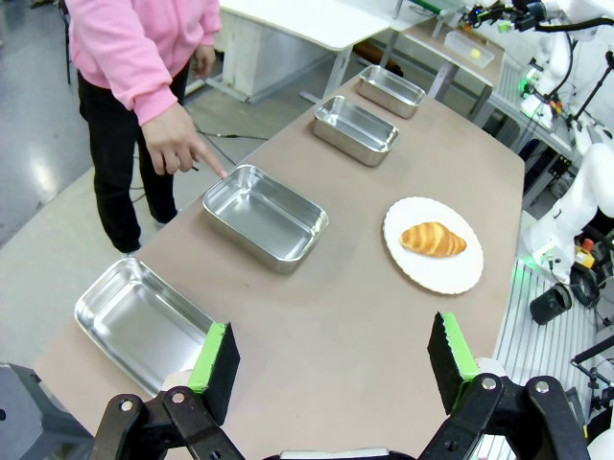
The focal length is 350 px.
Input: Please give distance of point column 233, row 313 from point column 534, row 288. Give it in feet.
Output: 2.8
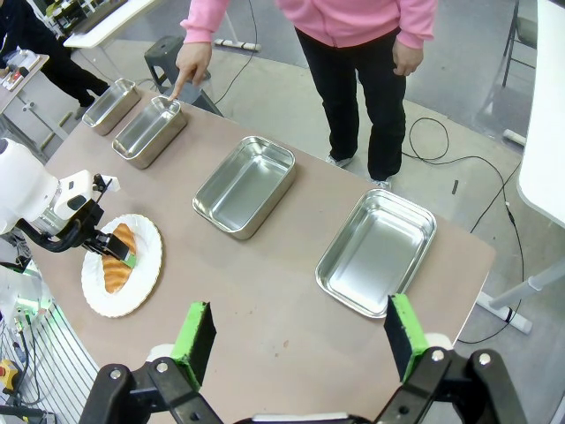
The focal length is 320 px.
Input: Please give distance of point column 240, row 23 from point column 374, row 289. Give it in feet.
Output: 9.4
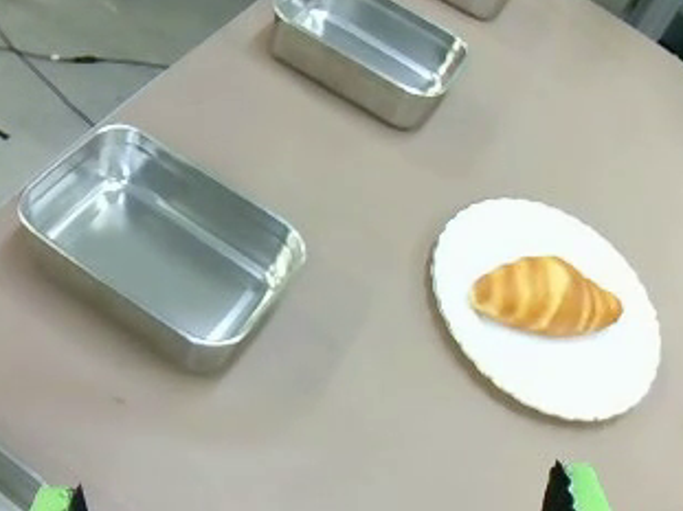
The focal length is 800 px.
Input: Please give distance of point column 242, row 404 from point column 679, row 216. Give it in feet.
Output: 1.8
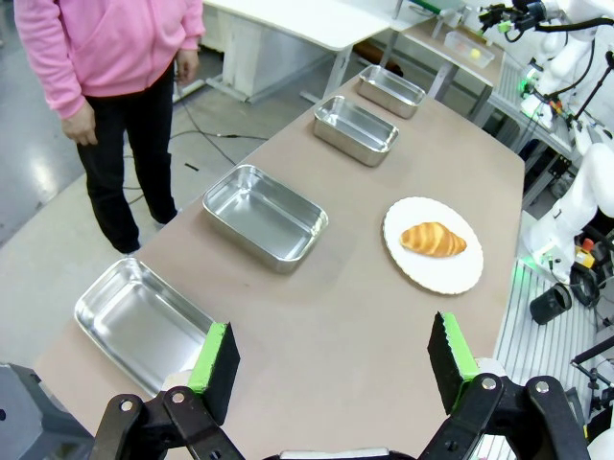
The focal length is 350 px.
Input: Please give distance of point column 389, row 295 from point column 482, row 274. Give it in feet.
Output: 0.8
